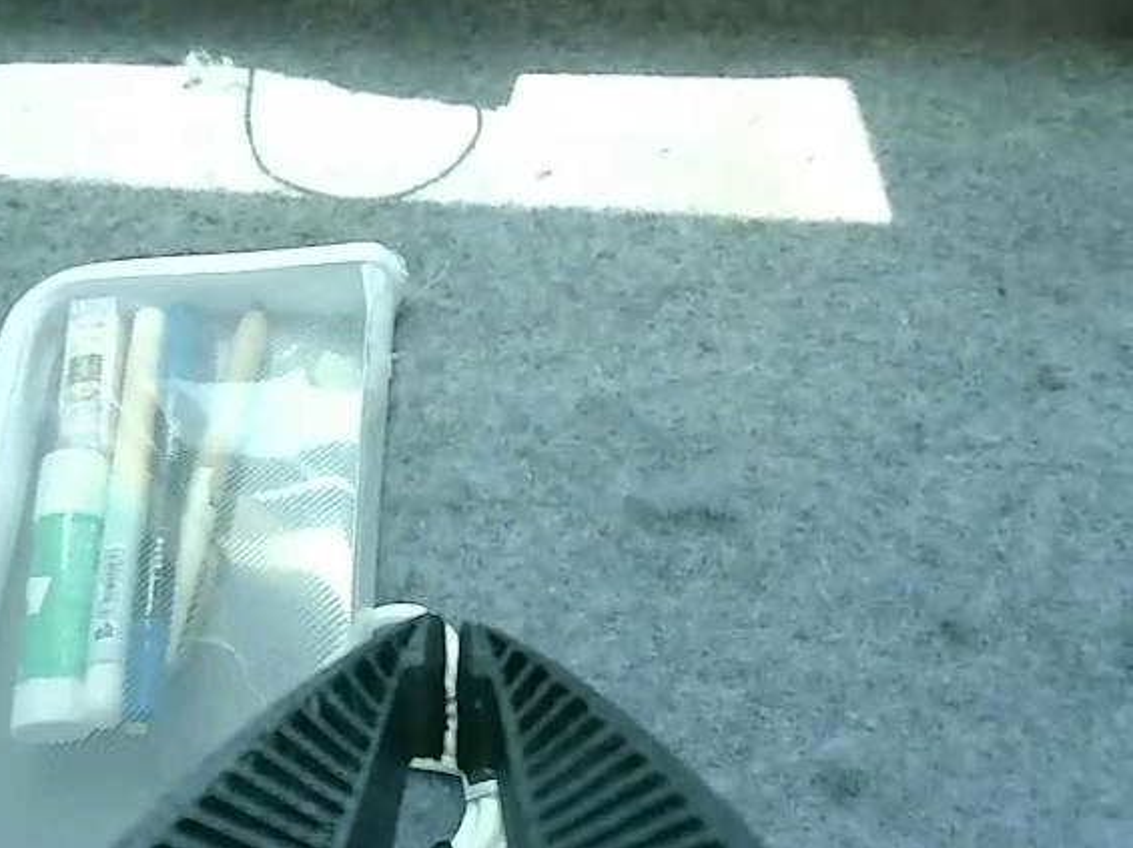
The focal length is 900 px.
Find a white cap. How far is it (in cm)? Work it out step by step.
Location: (47, 714)
Endpoints: (13, 710), (85, 710)
Apparent span = 85 - 13 = 72 px
Physical span: about 1.7 cm
Distance from the camera = focal length * physical span / apparent span = 900 * 1.7 / 72 = 21.2 cm
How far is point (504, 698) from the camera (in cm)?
11.0
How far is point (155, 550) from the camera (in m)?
0.270
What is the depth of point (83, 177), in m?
0.346
